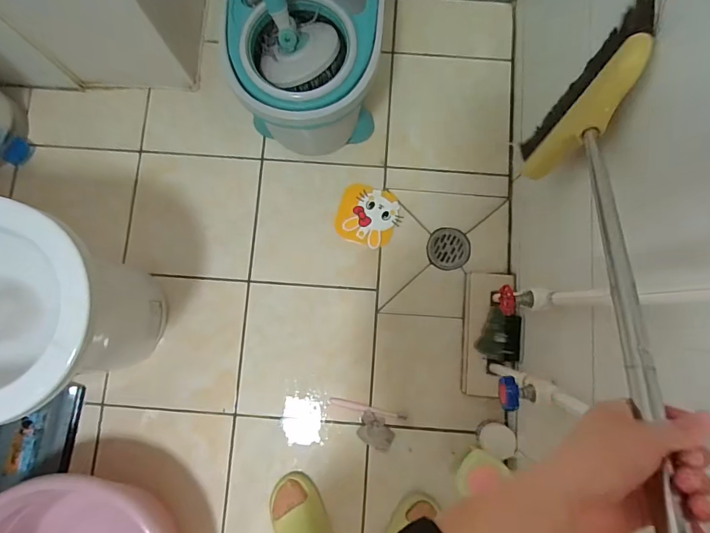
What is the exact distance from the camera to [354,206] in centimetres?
103.9

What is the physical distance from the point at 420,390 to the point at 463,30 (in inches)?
36.91

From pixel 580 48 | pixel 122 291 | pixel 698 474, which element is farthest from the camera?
pixel 122 291

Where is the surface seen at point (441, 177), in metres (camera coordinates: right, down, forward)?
(0.221, -0.228, 1.074)

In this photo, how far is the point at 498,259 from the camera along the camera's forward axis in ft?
3.316

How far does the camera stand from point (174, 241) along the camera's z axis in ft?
3.374

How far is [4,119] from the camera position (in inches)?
40.25

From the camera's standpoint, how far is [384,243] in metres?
1.026

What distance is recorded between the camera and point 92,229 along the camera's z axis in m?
1.088

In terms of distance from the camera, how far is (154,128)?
1.103 m

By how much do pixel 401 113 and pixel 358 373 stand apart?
2.150 feet

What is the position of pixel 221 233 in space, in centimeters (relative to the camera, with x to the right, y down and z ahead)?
(-32.8, -8.1, 103.2)

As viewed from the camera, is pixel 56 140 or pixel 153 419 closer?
pixel 153 419

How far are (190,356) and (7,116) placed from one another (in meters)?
0.747

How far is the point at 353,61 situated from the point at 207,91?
0.503 metres

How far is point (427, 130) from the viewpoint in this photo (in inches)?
42.14

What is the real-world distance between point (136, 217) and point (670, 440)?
3.664 ft

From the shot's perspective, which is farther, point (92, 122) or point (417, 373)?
point (92, 122)

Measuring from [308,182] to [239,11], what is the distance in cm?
38.4

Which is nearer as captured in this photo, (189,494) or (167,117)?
(189,494)

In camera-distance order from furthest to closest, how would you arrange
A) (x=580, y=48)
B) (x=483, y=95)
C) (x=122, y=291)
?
(x=483, y=95), (x=122, y=291), (x=580, y=48)

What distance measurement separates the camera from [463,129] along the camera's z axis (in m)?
1.074

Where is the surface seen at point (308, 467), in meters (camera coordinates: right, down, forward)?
(-0.107, 0.458, 0.959)
